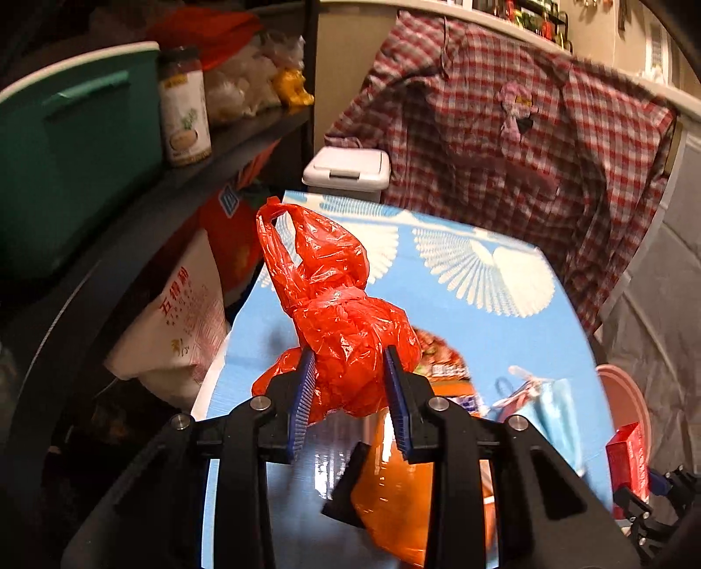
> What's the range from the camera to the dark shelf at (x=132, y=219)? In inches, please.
The dark shelf at (x=132, y=219) sits about 6.8 in away.
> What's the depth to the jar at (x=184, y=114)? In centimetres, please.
Approximately 21.4 cm.
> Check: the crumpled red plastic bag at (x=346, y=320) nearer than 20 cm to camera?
yes
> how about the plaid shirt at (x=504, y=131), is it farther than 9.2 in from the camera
yes
